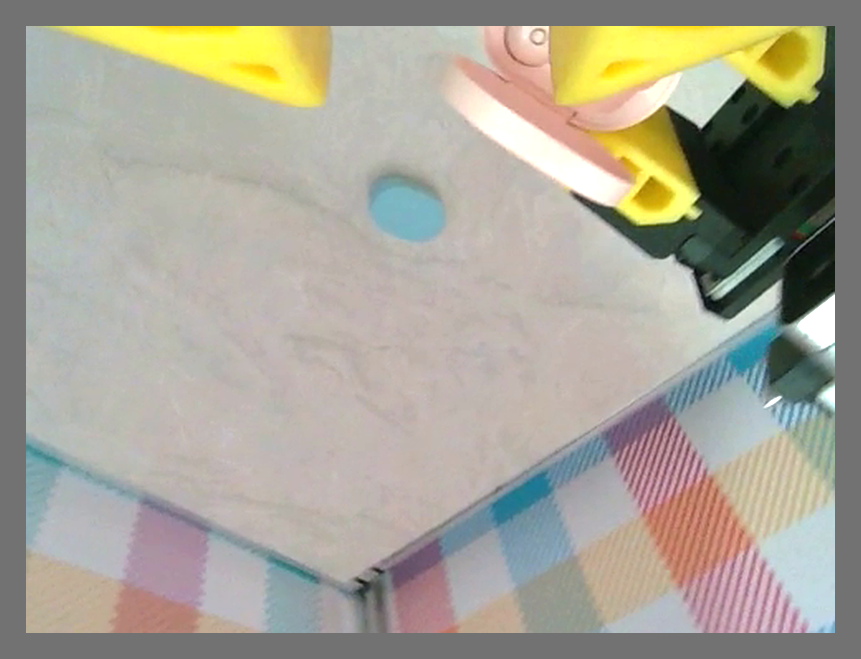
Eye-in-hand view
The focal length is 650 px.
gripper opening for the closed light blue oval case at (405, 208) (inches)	2.2
